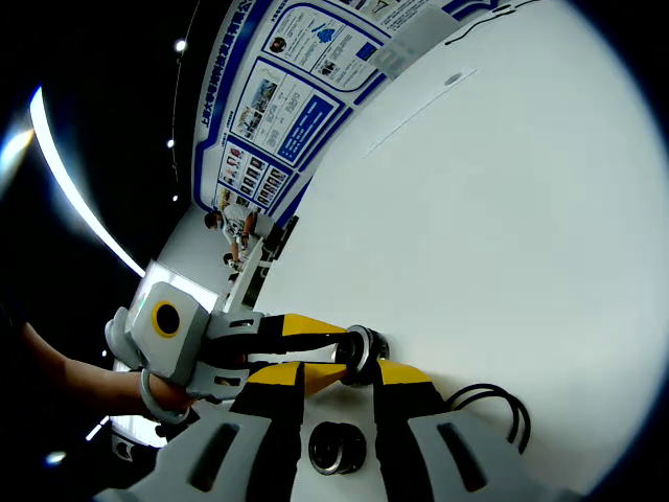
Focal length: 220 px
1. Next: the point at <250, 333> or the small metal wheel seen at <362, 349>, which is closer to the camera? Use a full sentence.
Looking at the point at <250, 333> and the small metal wheel seen at <362, 349>, the camera sits closer to the small metal wheel seen at <362, 349>.
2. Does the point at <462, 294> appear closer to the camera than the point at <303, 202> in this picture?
Yes
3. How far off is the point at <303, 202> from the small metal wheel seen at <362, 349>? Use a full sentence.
The real-world distance between the small metal wheel seen at <362, 349> and the point at <303, 202> is approximately 0.695 m.
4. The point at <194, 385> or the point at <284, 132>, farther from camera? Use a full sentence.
As for the point at <194, 385> and the point at <284, 132>, the farther away is the point at <284, 132>.
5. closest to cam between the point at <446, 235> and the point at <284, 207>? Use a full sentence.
Looking at the point at <446, 235> and the point at <284, 207>, what sits nearer the lens is the point at <446, 235>.
